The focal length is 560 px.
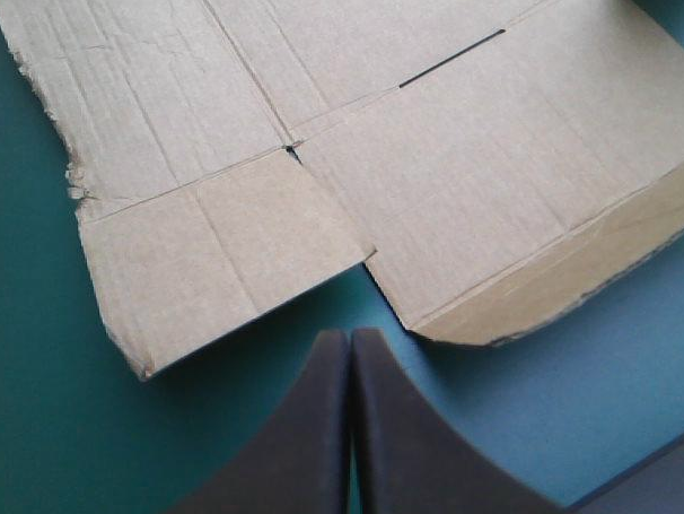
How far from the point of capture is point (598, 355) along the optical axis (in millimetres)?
202

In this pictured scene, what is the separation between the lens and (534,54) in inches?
9.72

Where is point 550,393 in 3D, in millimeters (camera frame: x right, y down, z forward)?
(73, 48, 199)

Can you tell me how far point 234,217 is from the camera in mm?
231

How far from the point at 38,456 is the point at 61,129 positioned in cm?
14.2

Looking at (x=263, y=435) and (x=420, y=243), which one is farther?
(x=420, y=243)

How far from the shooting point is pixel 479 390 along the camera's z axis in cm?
20.3

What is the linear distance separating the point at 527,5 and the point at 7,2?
0.878ft

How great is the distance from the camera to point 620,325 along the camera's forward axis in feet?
0.670

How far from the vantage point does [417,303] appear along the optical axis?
0.707 feet

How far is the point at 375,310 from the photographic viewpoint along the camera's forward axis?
217 millimetres

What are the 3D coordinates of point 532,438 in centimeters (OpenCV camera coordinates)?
(6.5, 6.2, 19.6)

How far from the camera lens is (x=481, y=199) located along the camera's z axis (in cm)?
22.8

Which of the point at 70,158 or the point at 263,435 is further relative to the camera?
the point at 70,158

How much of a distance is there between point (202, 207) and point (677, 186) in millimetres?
190

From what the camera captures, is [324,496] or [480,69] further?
[480,69]

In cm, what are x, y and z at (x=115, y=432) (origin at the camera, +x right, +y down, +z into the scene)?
(-8.4, 6.5, 21.3)

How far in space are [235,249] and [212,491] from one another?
0.523ft

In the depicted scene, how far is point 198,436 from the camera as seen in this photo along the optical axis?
0.686 feet

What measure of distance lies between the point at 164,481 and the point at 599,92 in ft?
0.761

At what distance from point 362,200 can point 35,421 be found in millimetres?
152
